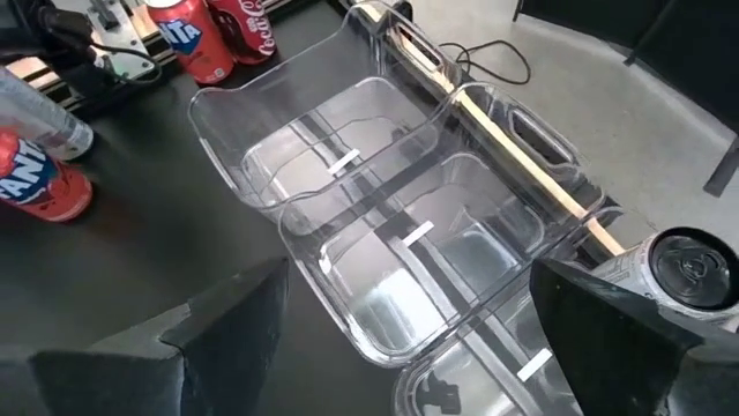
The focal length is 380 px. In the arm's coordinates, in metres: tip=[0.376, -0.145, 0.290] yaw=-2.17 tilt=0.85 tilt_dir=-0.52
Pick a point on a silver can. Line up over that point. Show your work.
Silver can: pixel (691, 272)
Where the gripper would land: (410, 369)
Offset right in the picture ≈ 0.178 m
Offset up in the picture ≈ 0.043 m
Picture right, in the arm's axes = (cos(yaw), sin(yaw)) = (cos(-2.17), sin(-2.17)) = (-0.564, -0.826)
Picture up, in the arm's axes = (-sin(yaw), cos(yaw)) = (0.826, -0.564)
Move = offset right × picture right + offset up × picture up = 0.178 × (-0.564, -0.826) + 0.043 × (0.826, -0.564) = (-0.065, -0.171) m
New position = tip + move = (0.376, -0.145) + (-0.065, -0.171) = (0.311, -0.316) m
Distance to move = √((-0.065)² + (-0.171)²) = 0.183 m
Already lined up (within 0.02 m)? 0.183 ≥ 0.02, so no
